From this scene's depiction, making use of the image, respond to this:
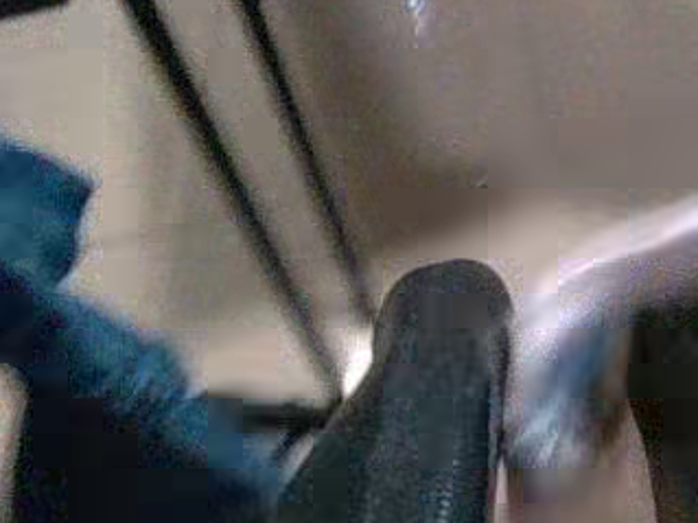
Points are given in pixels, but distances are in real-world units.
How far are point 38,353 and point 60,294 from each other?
0.027 metres

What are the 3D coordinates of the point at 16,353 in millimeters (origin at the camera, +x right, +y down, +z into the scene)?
(-137, 38, 402)

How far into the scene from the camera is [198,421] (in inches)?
17.71

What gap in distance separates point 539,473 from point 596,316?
0.056 feet

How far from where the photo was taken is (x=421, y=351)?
0.075 m

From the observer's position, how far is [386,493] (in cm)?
6.1

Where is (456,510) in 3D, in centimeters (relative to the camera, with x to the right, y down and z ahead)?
(0.7, 1.7, 6.1)

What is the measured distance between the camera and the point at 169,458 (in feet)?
1.465

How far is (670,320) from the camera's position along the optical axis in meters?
0.078

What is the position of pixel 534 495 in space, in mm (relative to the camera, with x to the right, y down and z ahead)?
(19, 23, 88)

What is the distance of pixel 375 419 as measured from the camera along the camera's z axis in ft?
0.224

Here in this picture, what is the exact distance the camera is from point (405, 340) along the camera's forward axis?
0.077 m

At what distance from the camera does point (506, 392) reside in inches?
3.16

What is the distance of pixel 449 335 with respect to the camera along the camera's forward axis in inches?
3.00
